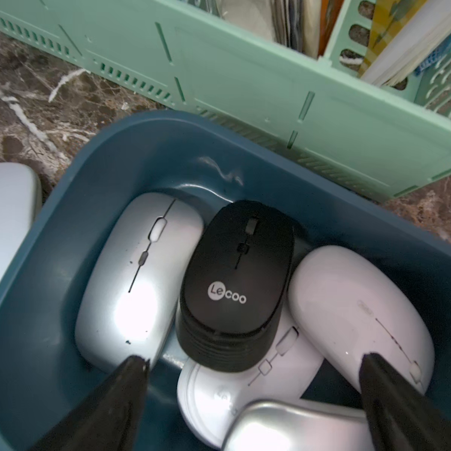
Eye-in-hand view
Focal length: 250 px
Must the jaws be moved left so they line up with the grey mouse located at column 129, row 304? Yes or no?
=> yes
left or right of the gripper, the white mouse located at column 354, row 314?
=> Confirmed: right.
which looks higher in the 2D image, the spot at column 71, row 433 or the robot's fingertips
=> The robot's fingertips are higher in the 2D image.
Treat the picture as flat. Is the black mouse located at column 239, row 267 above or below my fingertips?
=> In the picture, the black mouse located at column 239, row 267 is above the fingertips.
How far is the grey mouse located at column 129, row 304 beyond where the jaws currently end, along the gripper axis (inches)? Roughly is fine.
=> I'd say 2 in.
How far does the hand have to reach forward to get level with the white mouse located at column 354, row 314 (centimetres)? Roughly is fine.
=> 4 cm forward.
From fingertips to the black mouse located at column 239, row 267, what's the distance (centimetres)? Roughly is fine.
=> About 5 cm.
